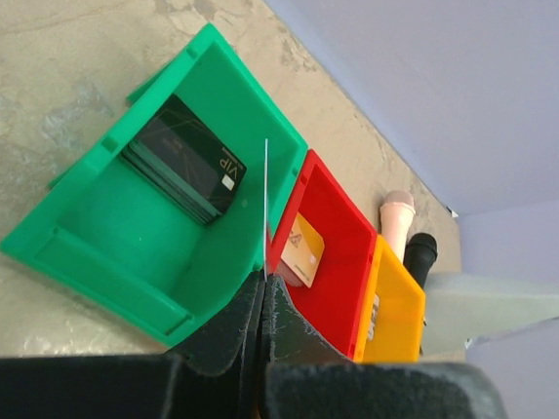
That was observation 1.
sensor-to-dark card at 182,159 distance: 28.3 cm.
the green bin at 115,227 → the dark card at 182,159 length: 6.8 cm.
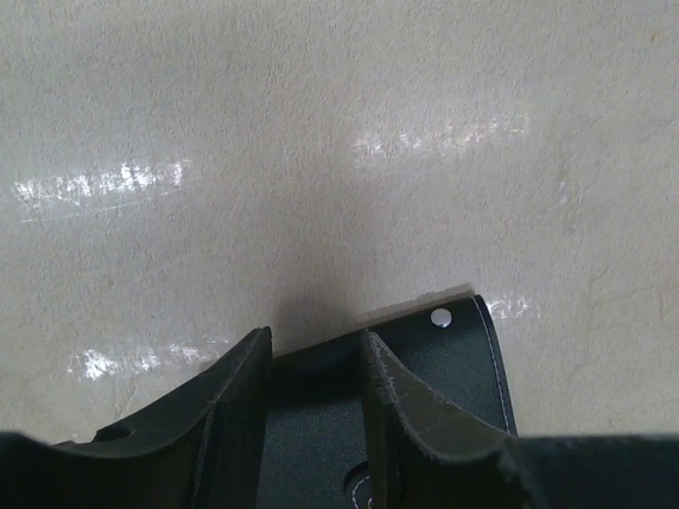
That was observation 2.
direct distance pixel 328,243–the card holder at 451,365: 5.6 cm.
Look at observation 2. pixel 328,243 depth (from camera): 15.3 cm.
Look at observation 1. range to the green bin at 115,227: 26.0 cm.
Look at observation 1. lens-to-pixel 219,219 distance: 30.5 cm.
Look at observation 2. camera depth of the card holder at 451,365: 14.7 cm.
